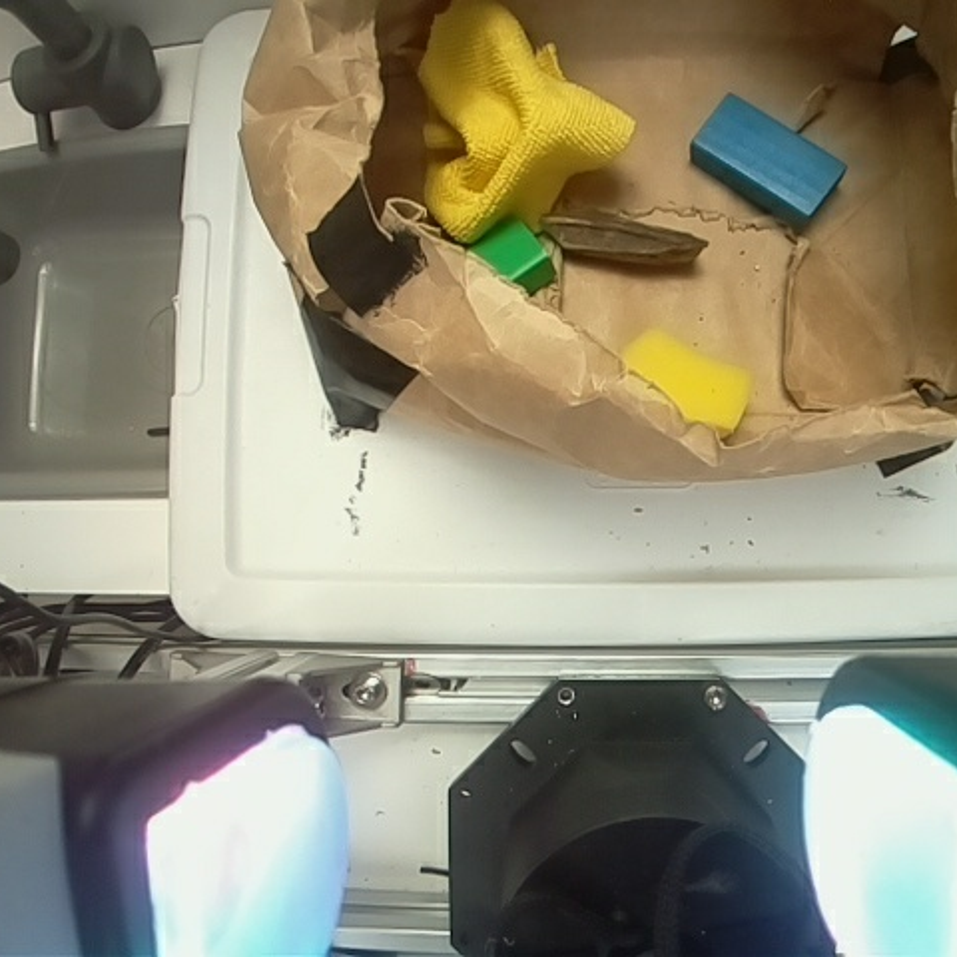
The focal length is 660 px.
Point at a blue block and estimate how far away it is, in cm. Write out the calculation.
Position in the image: (764, 160)
Edges: (706, 122), (827, 202)
Size in the image = sqrt((827 - 706)^2 + (202 - 122)^2) = 145 px
Physical size: about 6.2 cm
Depth = focal length * physical size / size in the image = 660 * 6.2 / 145 = 28.2 cm
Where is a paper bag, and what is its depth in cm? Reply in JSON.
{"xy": [539, 367], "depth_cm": 16.4}
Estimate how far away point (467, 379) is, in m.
0.177
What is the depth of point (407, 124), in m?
0.288
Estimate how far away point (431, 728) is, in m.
0.302
